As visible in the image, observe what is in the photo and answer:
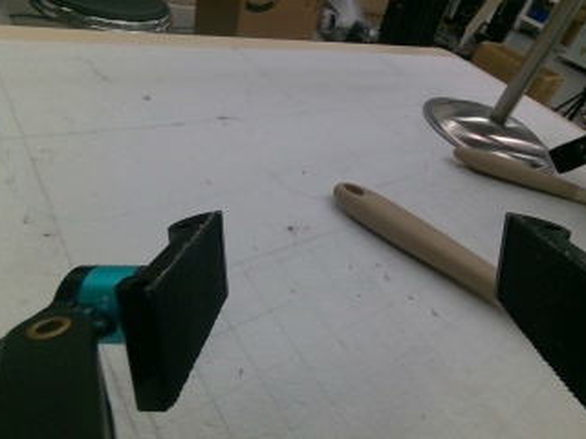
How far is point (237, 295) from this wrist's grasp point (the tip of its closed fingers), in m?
0.089

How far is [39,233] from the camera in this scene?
0.610 ft

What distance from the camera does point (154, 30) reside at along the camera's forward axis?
3.354 feet

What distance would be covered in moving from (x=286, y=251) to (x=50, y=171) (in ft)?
0.428

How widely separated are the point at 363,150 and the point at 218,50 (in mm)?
191

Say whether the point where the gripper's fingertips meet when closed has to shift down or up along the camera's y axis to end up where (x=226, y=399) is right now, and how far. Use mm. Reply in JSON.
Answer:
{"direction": "down", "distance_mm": 59}

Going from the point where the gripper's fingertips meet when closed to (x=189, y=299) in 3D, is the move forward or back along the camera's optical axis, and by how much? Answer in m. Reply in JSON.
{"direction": "back", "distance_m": 0.029}

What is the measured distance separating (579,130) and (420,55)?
258mm

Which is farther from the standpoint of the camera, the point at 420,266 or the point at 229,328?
the point at 420,266

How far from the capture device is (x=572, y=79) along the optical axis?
2.779 m

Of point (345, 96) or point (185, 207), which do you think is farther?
point (345, 96)

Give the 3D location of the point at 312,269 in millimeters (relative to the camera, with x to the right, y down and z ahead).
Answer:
(10, 26, 208)

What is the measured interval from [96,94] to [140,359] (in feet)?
0.864

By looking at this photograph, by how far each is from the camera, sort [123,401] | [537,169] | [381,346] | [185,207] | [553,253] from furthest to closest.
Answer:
1. [537,169]
2. [185,207]
3. [381,346]
4. [123,401]
5. [553,253]

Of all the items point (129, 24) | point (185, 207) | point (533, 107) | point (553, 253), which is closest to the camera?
point (553, 253)

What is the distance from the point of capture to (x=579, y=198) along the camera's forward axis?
1.129 ft

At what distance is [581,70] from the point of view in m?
2.964

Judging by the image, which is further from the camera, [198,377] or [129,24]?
[129,24]

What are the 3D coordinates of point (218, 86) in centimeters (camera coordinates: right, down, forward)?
(-6.2, -11.2, 34.1)

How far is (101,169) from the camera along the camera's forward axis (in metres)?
0.228

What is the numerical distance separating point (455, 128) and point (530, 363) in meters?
0.257

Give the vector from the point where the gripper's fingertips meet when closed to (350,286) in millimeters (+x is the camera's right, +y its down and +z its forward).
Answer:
(12, 27, 93)

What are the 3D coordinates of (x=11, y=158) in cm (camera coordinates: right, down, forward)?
(-14.6, -3.2, 21.8)

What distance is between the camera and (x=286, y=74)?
1.312ft

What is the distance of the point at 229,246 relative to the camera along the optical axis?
0.208 m

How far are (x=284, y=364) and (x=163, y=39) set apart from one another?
1.126ft

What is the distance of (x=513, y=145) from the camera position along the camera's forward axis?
38.8 cm
